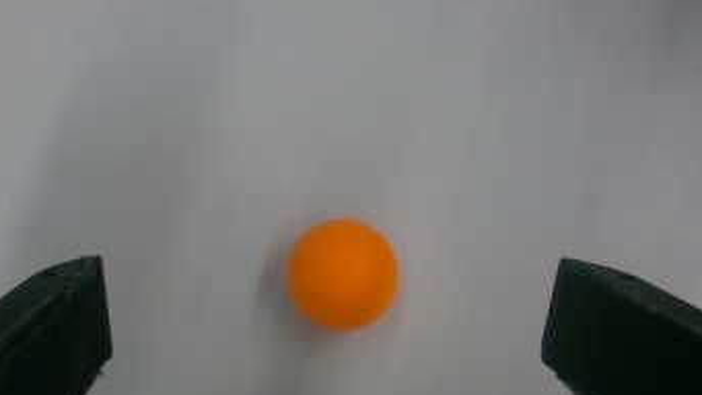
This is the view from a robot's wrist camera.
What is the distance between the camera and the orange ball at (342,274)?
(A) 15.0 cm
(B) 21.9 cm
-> (A) 15.0 cm
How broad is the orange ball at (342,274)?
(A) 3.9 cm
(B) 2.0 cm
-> (A) 3.9 cm
